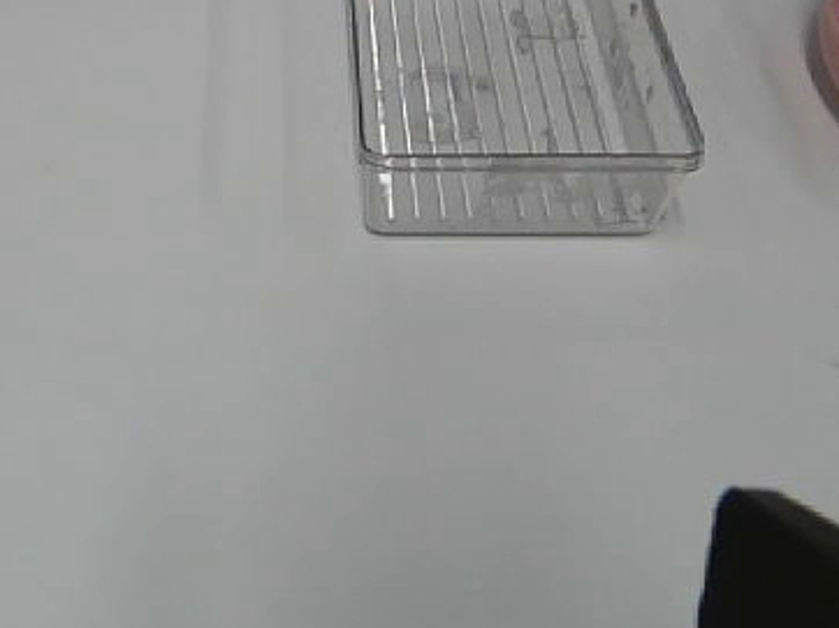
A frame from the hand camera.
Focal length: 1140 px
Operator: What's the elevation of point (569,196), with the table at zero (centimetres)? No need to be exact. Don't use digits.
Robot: Two centimetres.
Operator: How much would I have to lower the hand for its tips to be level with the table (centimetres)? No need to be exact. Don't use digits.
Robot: Twenty-four centimetres.
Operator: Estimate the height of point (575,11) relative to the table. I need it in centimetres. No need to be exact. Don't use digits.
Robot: Zero centimetres.
